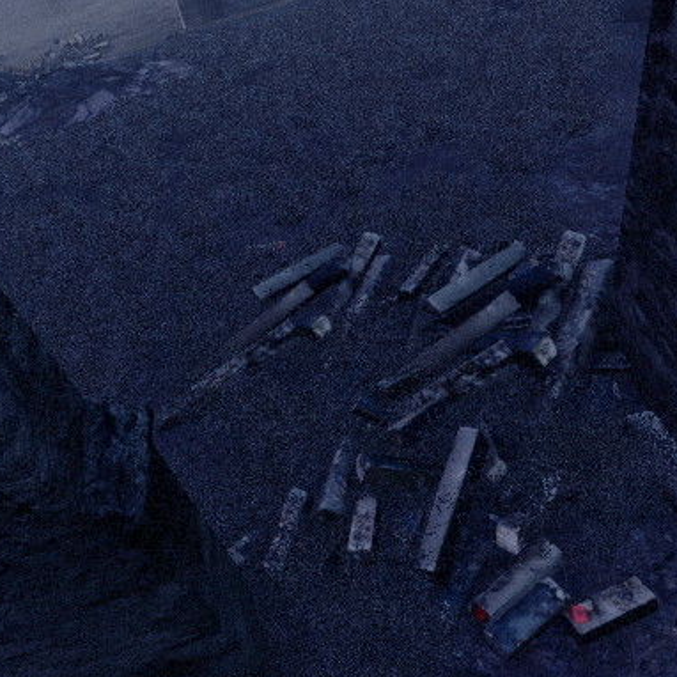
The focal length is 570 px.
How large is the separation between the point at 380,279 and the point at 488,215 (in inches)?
61.3

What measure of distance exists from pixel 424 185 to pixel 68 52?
20.0 m

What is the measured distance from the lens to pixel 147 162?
1056cm

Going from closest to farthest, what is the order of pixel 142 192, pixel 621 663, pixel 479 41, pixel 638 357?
pixel 621 663
pixel 638 357
pixel 142 192
pixel 479 41

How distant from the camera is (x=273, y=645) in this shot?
11.5 ft

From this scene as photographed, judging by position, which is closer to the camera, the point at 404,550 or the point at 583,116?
the point at 404,550

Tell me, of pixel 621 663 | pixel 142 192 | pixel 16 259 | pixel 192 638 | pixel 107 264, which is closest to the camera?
pixel 192 638

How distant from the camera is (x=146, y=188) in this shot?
926 centimetres

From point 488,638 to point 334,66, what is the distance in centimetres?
1072

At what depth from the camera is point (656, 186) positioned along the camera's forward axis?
3977 millimetres

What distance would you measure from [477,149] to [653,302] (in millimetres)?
4860

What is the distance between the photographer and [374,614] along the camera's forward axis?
3697 mm

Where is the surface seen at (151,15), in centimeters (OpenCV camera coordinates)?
(-844, -1453, 2416)

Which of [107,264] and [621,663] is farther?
[107,264]

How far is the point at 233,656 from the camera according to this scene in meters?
3.13

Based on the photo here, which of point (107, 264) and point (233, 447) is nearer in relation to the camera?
point (233, 447)

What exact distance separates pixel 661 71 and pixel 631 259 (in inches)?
53.9

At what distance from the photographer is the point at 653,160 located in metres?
3.95

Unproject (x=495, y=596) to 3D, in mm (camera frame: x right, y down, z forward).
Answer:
(965, 1640, 3843)

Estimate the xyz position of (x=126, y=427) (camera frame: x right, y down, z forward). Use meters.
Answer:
(-0.97, 0.41, 2.47)

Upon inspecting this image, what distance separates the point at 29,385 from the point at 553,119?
784 cm

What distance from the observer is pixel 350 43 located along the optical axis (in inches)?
495

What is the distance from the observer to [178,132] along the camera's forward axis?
471 inches
